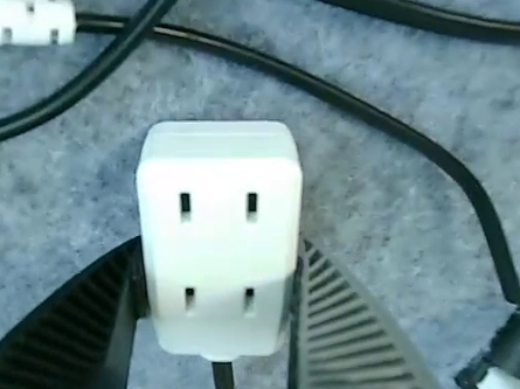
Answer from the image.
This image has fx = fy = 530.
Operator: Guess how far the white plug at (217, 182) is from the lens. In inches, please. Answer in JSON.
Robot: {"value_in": 4}
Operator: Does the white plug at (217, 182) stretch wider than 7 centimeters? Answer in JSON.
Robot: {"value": false}
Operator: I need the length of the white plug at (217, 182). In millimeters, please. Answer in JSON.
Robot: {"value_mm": 56}
